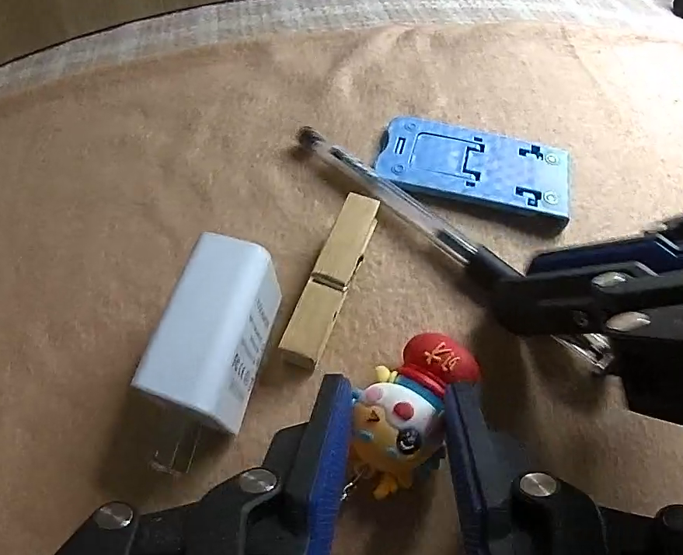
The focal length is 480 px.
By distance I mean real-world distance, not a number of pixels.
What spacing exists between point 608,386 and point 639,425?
18 mm

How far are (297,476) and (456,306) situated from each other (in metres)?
0.091

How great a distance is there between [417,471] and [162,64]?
0.723ft

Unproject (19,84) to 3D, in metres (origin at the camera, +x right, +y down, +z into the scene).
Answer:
(-0.199, -0.113, 0.225)

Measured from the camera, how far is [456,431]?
0.098 meters

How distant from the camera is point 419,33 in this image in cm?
22.9

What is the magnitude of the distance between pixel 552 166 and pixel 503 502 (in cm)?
14.4

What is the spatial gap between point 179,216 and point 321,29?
13.8cm

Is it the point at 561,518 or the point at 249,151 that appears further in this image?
the point at 249,151

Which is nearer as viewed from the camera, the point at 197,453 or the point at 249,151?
the point at 197,453

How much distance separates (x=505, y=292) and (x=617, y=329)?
0.061 m

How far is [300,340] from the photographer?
0.140m

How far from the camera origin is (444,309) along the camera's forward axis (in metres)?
0.155

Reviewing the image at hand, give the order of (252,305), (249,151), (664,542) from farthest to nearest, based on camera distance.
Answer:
(249,151), (252,305), (664,542)

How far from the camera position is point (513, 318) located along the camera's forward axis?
5.45 inches

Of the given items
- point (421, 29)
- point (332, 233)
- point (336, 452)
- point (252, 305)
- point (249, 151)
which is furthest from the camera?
point (421, 29)

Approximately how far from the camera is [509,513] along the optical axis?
7.2 cm

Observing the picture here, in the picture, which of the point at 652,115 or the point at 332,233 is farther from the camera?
the point at 652,115

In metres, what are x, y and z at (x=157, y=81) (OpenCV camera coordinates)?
(-0.094, -0.096, 0.213)

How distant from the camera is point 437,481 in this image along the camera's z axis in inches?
5.07

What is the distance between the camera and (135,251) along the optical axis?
16.6cm

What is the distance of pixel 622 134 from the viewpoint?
0.198m

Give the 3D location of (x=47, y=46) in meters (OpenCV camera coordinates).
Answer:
(-0.196, -0.146, 0.242)
